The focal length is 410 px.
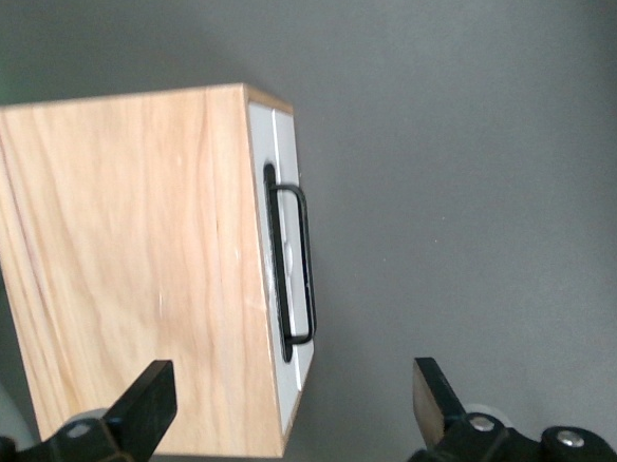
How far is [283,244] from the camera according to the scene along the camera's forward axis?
42.2 centimetres

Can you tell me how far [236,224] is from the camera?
0.351 meters

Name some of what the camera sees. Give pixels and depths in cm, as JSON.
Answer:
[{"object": "cabinet", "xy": [128, 281], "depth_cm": 37.8}]

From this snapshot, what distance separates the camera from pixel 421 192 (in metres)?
0.530

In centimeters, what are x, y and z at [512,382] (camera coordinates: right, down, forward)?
(28.5, 21.2, 55.9)

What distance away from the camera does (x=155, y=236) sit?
365mm

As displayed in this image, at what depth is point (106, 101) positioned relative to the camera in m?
0.349

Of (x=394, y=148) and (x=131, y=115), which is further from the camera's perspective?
(x=394, y=148)

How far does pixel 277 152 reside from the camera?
432 mm

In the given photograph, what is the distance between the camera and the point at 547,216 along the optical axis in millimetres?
510

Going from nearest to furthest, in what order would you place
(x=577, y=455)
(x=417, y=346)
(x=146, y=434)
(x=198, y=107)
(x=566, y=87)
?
(x=577, y=455)
(x=146, y=434)
(x=198, y=107)
(x=566, y=87)
(x=417, y=346)

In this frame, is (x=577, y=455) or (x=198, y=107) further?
(x=198, y=107)

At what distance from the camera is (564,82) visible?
0.476 meters

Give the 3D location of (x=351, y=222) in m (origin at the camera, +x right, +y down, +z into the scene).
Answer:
(0.058, -0.012, 0.552)

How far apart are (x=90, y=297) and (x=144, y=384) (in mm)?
298

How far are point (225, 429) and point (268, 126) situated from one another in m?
0.299

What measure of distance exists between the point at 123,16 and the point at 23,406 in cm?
61.7

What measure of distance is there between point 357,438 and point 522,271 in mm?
346
